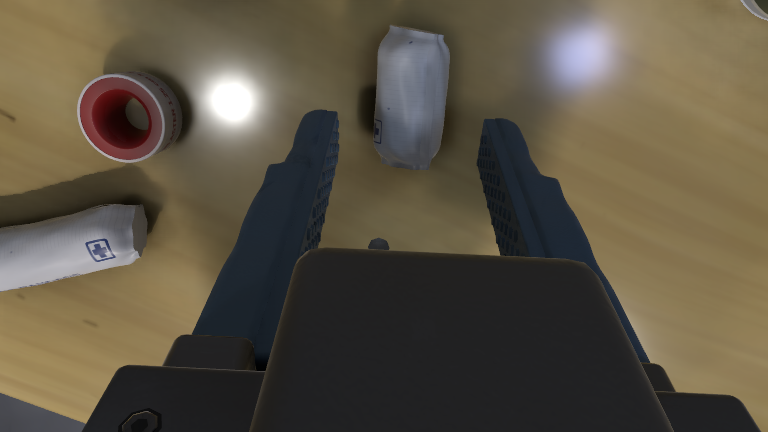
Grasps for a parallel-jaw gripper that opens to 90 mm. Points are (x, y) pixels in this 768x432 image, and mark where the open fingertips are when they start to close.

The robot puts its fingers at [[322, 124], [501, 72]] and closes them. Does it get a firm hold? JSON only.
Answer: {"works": true}

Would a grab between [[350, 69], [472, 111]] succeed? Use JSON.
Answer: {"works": true}

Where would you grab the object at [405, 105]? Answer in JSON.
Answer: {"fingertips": [[347, 92], [471, 106]]}

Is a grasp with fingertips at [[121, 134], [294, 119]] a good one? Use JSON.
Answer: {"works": false, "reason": "finger_hits_object"}

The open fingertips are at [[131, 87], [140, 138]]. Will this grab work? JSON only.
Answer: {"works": false, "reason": "too_narrow"}

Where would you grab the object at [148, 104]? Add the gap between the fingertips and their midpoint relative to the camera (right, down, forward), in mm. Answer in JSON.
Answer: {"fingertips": [[108, 44], [166, 178]], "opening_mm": 55, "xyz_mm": [-98, -41, 199]}

